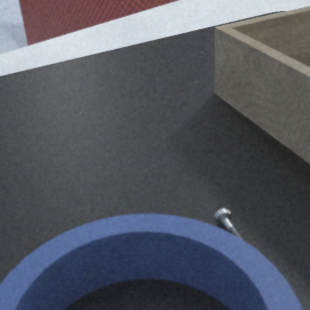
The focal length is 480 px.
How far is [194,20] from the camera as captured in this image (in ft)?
1.441

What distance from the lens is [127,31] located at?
0.426m

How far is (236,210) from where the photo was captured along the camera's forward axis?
0.216 m

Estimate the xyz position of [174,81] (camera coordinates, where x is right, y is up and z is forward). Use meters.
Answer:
(0.014, 0.051, 0.332)

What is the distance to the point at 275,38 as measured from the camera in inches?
11.93

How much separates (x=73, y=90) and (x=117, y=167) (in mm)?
103

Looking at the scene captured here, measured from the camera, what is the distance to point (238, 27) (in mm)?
287

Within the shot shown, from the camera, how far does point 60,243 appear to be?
0.169 metres

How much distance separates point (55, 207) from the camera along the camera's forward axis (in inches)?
8.84

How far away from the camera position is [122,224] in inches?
6.92

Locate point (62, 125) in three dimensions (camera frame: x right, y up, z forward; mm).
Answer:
(-56, 18, 289)

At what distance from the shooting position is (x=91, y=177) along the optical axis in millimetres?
242

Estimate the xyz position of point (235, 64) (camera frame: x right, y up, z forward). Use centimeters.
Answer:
(4.7, 5.2, 27.9)
